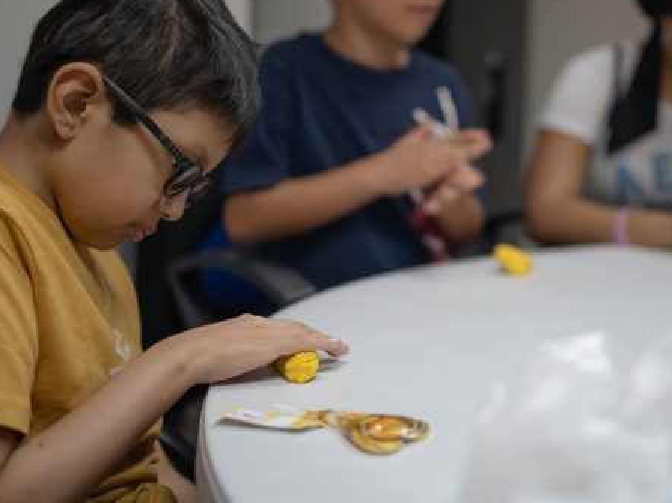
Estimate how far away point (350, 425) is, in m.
0.62
